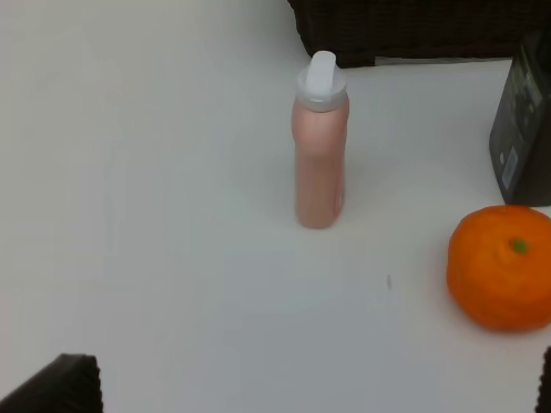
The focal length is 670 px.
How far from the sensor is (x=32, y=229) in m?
0.439

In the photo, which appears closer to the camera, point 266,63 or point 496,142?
point 496,142

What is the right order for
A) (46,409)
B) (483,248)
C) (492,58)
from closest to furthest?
(46,409), (483,248), (492,58)

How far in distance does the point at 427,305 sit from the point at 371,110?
0.537ft

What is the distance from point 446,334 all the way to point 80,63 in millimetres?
344

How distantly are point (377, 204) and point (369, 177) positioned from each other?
0.076 feet

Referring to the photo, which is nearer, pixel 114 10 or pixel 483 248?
pixel 483 248

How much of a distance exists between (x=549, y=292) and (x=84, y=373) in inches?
11.47

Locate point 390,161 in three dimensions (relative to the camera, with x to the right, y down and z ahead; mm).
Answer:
(80, -32, 465)

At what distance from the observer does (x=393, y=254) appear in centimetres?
41.9

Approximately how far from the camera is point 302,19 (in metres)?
0.491

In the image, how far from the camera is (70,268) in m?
0.420

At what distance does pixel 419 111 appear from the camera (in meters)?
0.492

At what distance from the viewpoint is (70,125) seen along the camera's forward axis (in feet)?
1.620

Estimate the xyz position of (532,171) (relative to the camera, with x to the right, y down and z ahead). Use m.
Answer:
(0.156, -0.021, 0.404)

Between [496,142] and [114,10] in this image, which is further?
[114,10]

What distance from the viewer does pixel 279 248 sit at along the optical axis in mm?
424

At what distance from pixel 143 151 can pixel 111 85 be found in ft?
0.241

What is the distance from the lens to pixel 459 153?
0.467 meters

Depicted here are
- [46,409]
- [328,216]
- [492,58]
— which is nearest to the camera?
[46,409]

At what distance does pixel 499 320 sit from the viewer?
0.358 metres

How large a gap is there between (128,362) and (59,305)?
0.193 feet

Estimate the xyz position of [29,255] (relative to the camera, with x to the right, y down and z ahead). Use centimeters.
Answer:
(-15.3, 3.0, 42.8)
